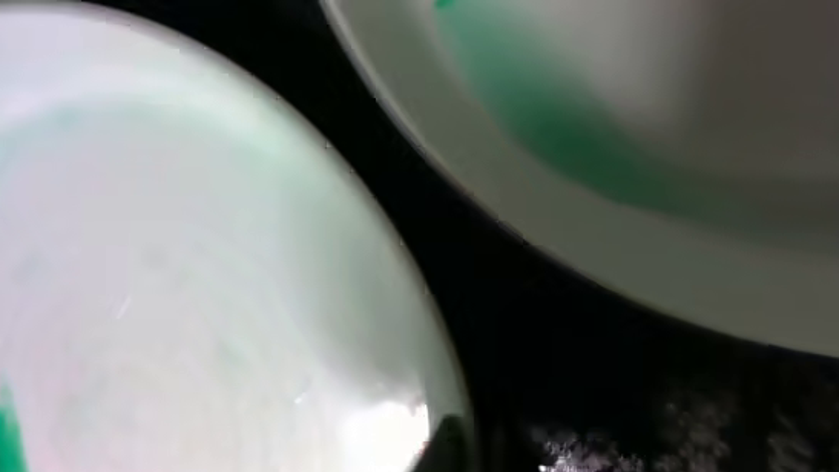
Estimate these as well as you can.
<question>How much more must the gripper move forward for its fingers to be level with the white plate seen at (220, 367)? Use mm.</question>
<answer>26 mm.</answer>
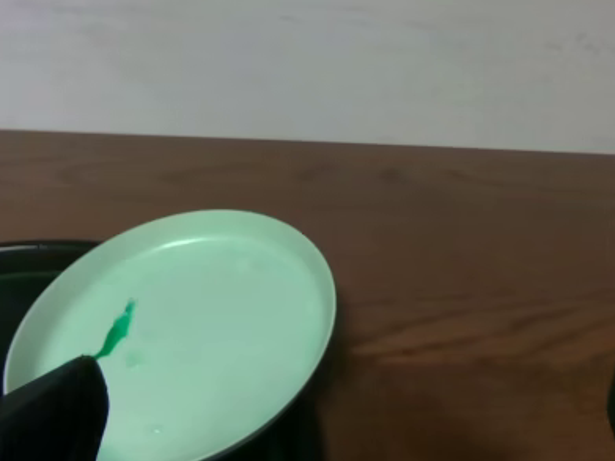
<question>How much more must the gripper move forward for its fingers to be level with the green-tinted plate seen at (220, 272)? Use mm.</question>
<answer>221 mm.</answer>
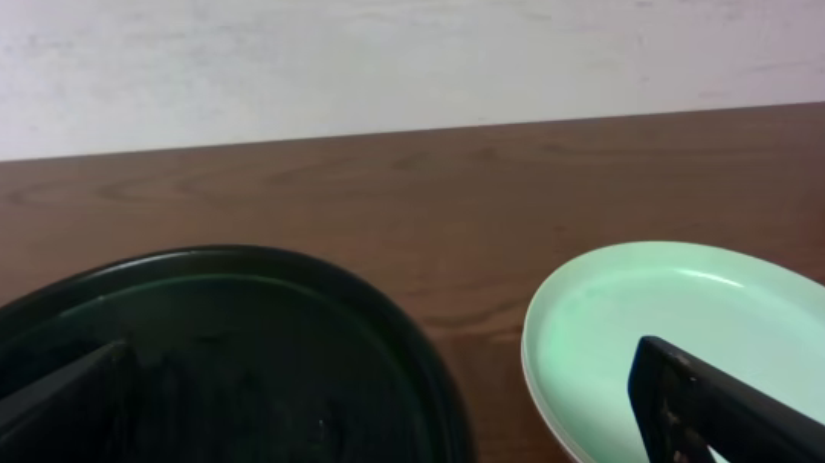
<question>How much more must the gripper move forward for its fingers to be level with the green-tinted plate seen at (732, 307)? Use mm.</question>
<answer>180 mm.</answer>
